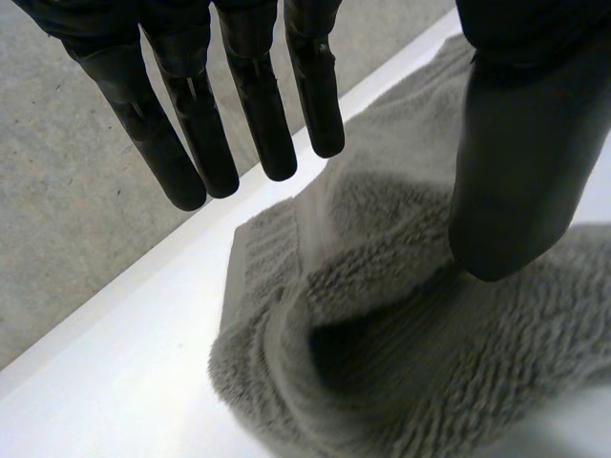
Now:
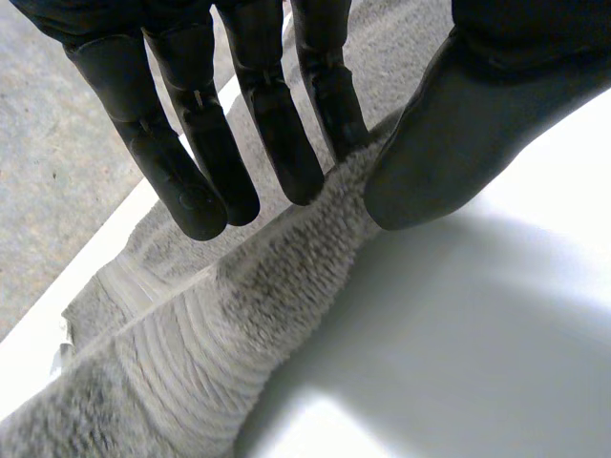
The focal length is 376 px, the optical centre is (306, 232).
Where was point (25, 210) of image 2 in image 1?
[84, 221]
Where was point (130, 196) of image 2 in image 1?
[185, 224]
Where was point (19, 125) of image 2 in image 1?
[100, 140]
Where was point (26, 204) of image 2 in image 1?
[86, 215]
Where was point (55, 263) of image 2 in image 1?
[99, 278]
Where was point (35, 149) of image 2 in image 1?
[108, 164]
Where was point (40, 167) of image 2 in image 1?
[108, 182]
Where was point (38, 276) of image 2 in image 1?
[80, 287]
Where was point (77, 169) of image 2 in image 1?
[141, 189]
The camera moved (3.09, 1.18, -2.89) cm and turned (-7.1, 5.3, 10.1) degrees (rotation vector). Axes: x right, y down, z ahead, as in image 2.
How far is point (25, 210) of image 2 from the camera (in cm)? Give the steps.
In image 1: (84, 221)
Lens distortion: small
Corrected for the turn = (84, 221) rotated by (7.1, -5.3, -10.1) degrees = (30, 217)
Disparity in y = 217 − 210 = 7 px, too small to triangulate
Depth ≈ 55.6 cm
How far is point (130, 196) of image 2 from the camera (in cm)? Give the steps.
In image 1: (185, 224)
Lens distortion: small
Corrected for the turn = (185, 224) rotated by (7.1, -5.3, -10.1) degrees = (141, 202)
Disparity in x = 141 − 130 = 11 px
Pixels from centre = 141 − 306 = -165 px
Depth = (focal length × move right − pixels from centre × move ahead) ÷ disparity = (376 × 3.09 − (-165) × (-2.89)) ÷ 11 = (1161.84 − 476.85) ÷ 11 = 684.99 ÷ 11 = 62.3 cm
